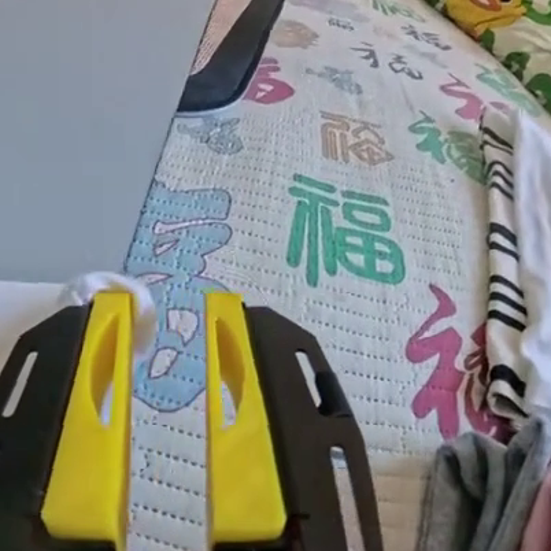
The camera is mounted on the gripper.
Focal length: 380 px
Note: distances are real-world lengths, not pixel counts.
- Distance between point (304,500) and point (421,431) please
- 18.9 centimeters
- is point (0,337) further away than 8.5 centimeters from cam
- yep
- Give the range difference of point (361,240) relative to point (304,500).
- 23.9 centimeters
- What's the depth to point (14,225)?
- 21.9 centimeters
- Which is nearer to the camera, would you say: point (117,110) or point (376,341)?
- point (376,341)
